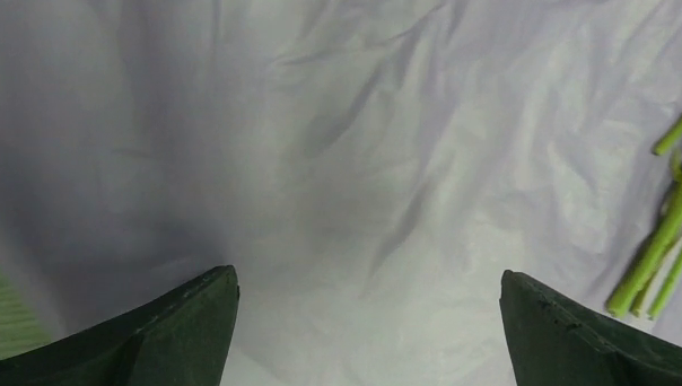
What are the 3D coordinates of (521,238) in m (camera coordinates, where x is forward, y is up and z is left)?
(0.208, -0.020, -0.079)

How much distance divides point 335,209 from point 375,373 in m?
0.072

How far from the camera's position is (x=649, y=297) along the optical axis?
9.96 inches

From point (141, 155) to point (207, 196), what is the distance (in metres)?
0.022

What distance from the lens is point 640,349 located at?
0.080 metres

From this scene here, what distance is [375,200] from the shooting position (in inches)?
6.87

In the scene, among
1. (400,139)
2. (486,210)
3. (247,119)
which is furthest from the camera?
(486,210)

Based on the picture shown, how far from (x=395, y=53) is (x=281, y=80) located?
39 millimetres

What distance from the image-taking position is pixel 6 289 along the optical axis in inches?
5.38

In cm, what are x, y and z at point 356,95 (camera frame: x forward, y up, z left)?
(16.0, 3.1, -0.5)

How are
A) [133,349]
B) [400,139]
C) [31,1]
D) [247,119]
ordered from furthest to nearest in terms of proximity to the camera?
[400,139], [247,119], [31,1], [133,349]

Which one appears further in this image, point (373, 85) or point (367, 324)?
point (367, 324)

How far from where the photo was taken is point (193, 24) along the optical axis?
132 mm

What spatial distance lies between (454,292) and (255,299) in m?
0.084

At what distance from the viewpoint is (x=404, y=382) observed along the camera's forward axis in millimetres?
199

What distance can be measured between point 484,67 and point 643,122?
0.098 m

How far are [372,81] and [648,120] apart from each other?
148 mm

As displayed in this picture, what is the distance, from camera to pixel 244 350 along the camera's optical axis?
16.5 cm

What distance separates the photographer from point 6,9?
0.403ft

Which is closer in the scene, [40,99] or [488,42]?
[40,99]

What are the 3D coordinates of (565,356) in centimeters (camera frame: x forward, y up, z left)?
(9.5, -3.3, -4.6)

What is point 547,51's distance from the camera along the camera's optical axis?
186mm

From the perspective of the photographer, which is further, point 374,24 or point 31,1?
point 374,24
